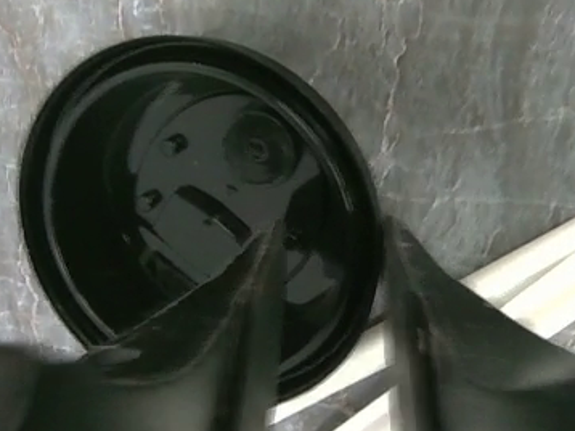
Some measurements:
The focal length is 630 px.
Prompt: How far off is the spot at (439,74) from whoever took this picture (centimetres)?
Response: 13.4

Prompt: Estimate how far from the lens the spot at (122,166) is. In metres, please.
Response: 0.152

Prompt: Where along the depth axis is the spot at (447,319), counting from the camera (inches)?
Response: 3.5

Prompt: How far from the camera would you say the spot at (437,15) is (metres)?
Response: 0.130

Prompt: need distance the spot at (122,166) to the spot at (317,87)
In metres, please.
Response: 0.050

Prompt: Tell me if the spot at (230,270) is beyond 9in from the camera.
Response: no

